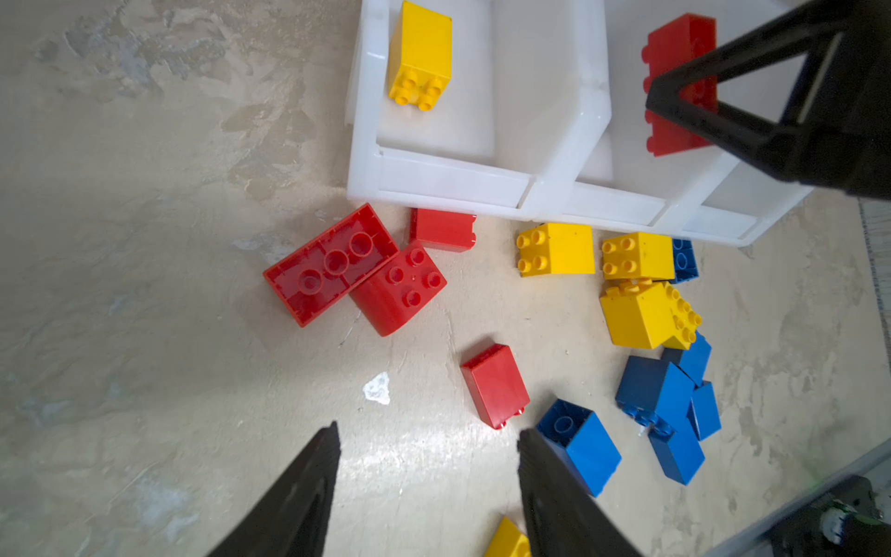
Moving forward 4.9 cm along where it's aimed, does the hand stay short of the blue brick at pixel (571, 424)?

yep

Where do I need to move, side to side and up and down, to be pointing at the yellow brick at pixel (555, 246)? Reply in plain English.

Move 8.0 cm right and 1.0 cm up to align with the yellow brick at pixel (555, 246).

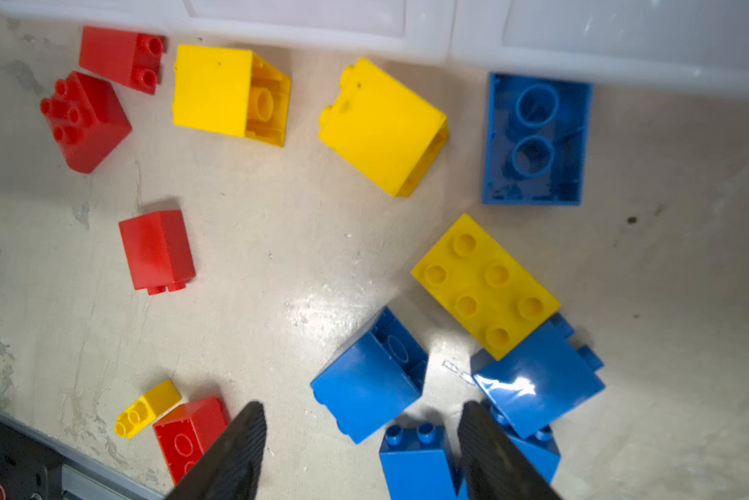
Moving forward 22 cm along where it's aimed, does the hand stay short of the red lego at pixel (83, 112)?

nope

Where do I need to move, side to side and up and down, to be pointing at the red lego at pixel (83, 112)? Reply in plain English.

Move 15.6 cm left and 7.4 cm up to align with the red lego at pixel (83, 112).

